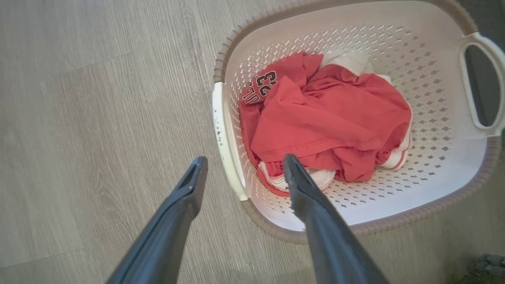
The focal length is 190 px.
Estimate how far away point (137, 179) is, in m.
0.33
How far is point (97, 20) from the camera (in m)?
0.34
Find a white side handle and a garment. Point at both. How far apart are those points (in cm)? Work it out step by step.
White side handle: at (221, 126), depth: about 17.9 cm
Garment: at (330, 116), depth: about 24.5 cm
Gap in the image plane: about 12.9 cm
Depth gap = 24.5 - 17.9 = 6.6 cm
Distance = sqrt(gap in the image plane^2 + depth gap^2) = sqrt(12.9^2 + 6.6^2) = 14.5 cm
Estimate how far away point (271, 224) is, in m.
0.18
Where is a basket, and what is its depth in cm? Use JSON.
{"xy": [414, 34], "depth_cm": 23.5}
